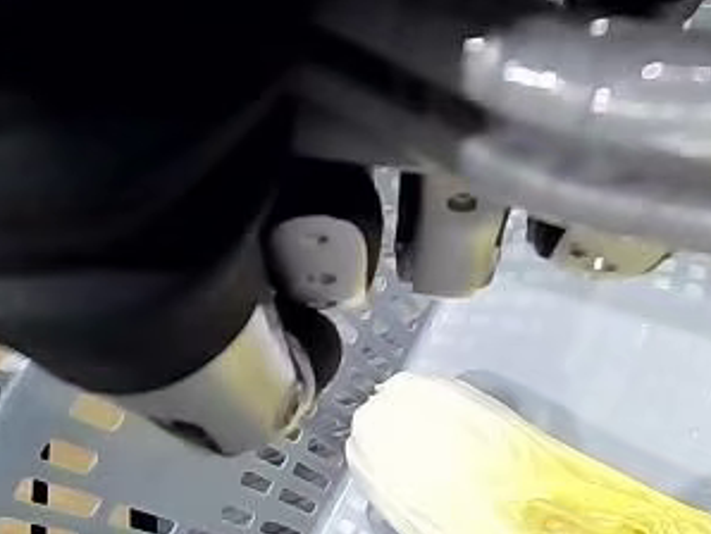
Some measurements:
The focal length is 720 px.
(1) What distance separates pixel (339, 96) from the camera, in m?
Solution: 0.069 metres or so.
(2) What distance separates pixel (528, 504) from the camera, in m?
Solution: 0.272 metres or so.
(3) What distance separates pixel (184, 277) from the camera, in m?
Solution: 0.065 metres or so.
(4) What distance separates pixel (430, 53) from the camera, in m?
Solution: 0.062 metres or so.
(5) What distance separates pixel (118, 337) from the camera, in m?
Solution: 0.066 metres or so.
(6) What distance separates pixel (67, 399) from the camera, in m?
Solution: 0.229 metres or so.
